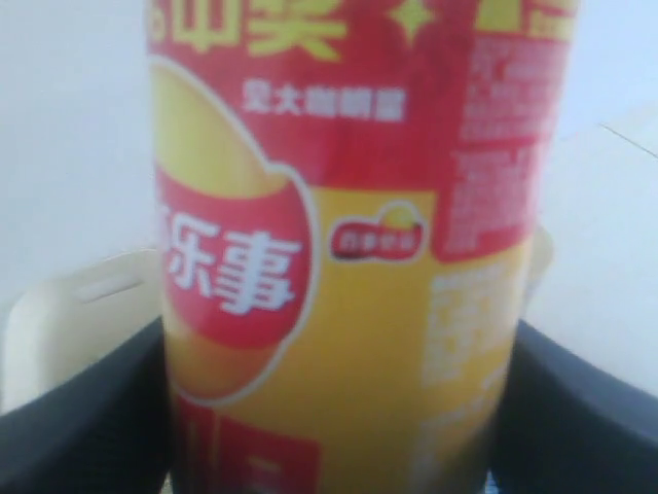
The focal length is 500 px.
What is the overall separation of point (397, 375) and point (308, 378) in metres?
0.012

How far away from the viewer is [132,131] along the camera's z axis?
468mm

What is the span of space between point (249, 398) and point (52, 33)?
40.0cm

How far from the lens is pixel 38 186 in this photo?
1.531 feet

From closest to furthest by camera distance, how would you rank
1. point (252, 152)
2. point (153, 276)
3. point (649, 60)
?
point (252, 152) < point (153, 276) < point (649, 60)

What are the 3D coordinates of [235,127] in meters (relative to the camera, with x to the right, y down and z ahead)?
(-0.012, -0.012, 0.064)

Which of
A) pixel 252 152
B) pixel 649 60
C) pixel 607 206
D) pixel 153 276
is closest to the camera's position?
pixel 252 152

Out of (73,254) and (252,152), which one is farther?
(73,254)

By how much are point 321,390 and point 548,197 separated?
0.764 metres

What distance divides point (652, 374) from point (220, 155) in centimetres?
64.6

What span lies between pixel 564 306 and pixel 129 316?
1.699ft

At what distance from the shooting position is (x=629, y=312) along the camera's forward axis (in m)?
0.618

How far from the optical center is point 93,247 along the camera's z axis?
54.8 cm

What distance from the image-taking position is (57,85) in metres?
0.410

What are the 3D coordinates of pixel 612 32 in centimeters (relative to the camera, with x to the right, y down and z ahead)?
(41.0, -27.5, 73.5)

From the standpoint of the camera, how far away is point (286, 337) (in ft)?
0.232

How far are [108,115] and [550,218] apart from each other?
59.0cm

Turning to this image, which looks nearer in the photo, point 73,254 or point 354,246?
point 354,246

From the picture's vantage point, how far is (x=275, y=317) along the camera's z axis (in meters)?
0.070

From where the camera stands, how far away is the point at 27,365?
46.0cm

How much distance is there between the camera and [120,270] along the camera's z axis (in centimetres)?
56.7

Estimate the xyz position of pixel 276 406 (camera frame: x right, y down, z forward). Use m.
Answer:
(-0.007, 0.026, 0.072)

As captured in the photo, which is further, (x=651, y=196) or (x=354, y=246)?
(x=651, y=196)
